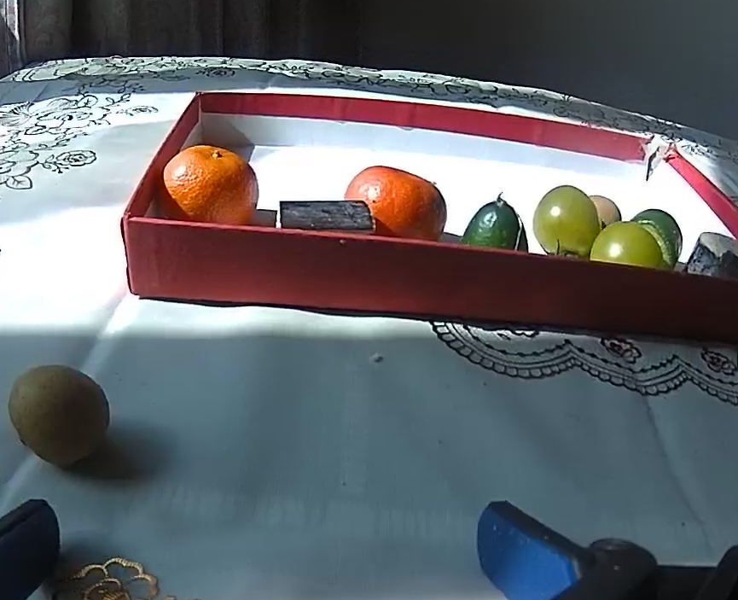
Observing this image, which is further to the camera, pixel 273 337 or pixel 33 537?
pixel 273 337

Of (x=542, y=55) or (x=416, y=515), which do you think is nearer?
(x=416, y=515)

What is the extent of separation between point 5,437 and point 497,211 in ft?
0.643

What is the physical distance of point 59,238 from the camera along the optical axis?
10.52 inches

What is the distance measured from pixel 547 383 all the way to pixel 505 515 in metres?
0.102

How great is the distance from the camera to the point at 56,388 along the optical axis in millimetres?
152

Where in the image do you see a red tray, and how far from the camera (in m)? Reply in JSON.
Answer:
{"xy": [440, 276], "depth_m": 0.233}

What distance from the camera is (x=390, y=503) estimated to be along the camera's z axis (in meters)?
0.166

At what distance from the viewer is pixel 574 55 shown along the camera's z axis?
1216 mm

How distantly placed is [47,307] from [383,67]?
123.2cm

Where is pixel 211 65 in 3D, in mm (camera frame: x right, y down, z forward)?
(-154, -243, 607)

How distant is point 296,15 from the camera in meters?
1.150

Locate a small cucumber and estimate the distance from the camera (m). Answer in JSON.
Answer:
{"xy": [493, 224], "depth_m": 0.248}

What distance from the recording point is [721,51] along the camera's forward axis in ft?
3.638

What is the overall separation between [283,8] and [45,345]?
108.7 cm

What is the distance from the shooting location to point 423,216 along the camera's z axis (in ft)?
0.848

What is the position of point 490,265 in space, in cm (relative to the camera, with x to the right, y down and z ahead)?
(4.5, -1.3, 23.1)

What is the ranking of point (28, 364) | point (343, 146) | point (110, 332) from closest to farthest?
point (28, 364)
point (110, 332)
point (343, 146)

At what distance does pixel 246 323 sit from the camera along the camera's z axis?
22.9cm
